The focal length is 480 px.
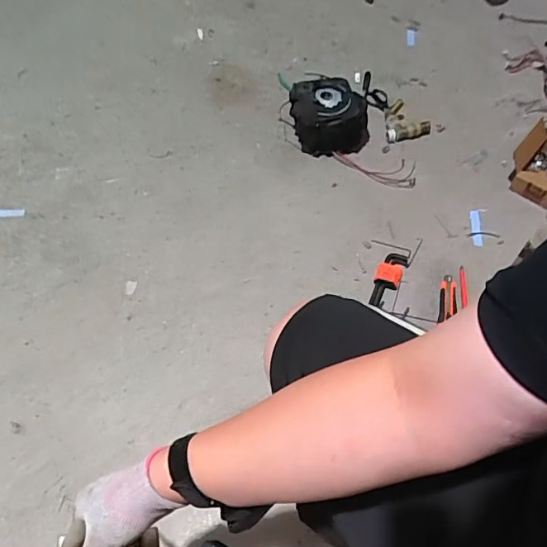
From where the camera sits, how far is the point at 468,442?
0.981ft

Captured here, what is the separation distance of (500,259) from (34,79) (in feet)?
4.001

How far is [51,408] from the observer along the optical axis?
918 mm

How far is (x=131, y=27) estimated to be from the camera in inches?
55.05

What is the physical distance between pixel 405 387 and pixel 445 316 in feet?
2.332

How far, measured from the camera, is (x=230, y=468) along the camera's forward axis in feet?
1.224

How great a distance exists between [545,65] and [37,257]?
1.402 metres

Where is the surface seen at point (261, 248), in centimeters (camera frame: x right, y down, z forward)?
(-2.2, -4.8, 110.3)

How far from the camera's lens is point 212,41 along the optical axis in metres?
1.379

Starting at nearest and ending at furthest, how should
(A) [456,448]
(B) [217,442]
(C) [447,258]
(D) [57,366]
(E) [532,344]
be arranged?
(E) [532,344] < (A) [456,448] < (B) [217,442] < (D) [57,366] < (C) [447,258]

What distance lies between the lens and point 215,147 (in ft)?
4.096

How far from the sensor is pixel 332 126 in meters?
1.172

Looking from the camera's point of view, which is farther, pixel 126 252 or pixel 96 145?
pixel 96 145

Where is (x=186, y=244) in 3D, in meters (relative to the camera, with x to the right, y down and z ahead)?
(-0.191, -0.054, 1.110)

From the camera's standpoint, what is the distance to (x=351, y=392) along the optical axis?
0.361m

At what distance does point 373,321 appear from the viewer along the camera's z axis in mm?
460

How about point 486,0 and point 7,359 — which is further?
point 486,0

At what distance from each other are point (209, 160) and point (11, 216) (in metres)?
0.462

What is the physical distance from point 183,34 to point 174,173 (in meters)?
0.429

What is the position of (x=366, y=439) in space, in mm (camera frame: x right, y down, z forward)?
(69, 122, 329)

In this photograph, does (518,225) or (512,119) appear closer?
(518,225)

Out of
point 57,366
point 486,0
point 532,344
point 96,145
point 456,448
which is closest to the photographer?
point 532,344

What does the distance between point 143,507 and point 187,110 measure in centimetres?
108.9
